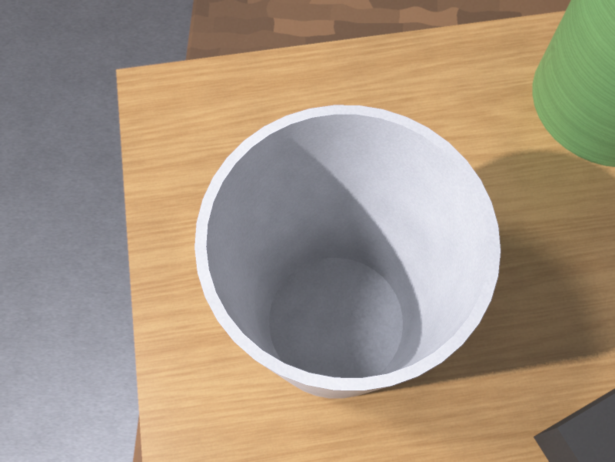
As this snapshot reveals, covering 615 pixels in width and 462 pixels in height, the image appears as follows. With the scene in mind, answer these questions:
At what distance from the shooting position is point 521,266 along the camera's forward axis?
284 millimetres

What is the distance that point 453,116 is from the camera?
309 mm

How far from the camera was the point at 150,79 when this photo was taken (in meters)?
0.316

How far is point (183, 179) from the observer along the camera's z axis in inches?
11.75

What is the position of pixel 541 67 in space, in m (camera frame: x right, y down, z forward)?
(0.098, -0.068, 0.303)

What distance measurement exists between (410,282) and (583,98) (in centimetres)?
9.8

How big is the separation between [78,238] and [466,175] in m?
1.003

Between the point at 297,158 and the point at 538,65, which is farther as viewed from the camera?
the point at 538,65

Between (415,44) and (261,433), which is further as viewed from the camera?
(415,44)

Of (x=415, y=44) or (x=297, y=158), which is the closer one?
(x=297, y=158)

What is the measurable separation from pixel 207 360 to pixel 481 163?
137 millimetres

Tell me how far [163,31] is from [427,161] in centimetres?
113.8

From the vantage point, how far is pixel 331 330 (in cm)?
27.1

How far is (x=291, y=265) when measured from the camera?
274 millimetres

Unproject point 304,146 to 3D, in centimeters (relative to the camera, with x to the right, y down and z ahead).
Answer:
(-0.1, -2.5, 21.5)

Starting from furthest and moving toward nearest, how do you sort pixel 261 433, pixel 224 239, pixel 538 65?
pixel 538 65, pixel 261 433, pixel 224 239

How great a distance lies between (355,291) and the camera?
0.906ft

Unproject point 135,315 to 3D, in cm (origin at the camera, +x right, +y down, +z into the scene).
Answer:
(-6.6, 3.2, 27.7)

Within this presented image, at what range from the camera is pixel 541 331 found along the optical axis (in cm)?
27.4

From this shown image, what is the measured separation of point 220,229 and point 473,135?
0.477 ft

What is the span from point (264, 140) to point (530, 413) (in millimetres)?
144

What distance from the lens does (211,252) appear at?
0.195 metres

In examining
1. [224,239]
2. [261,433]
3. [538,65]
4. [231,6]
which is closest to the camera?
[224,239]
